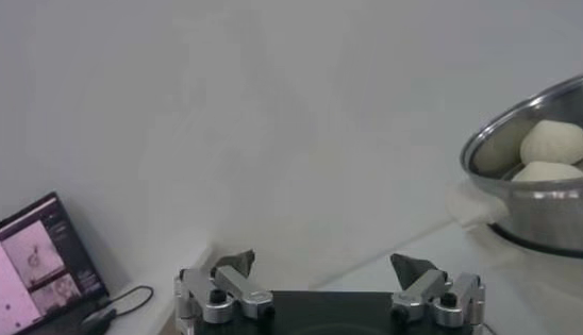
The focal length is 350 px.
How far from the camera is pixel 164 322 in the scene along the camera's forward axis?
51.5cm

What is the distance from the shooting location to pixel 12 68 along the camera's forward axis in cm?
74.5

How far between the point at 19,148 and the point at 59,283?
30.4 centimetres

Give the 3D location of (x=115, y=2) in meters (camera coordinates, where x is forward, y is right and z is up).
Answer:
(0.693, -0.338, 0.317)

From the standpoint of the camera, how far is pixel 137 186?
2.507 ft

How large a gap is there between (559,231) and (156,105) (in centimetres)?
68.9

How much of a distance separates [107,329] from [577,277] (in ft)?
2.121

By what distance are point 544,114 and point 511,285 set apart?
24.2 centimetres

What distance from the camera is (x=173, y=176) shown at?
74.9 cm

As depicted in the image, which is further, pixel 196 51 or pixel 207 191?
pixel 207 191

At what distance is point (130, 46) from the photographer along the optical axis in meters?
0.706

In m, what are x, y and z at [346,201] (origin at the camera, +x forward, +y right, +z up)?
(0.719, 0.114, -0.071)

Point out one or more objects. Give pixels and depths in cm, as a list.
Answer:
- steamer (575, 205): 26.7 cm
- laptop (26, 279): 79.7 cm
- baozi (555, 140): 41.4 cm

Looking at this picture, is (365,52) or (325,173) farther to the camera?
(325,173)

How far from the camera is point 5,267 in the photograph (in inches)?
31.54

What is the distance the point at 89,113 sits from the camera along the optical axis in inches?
29.26

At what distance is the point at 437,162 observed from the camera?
2.236 feet
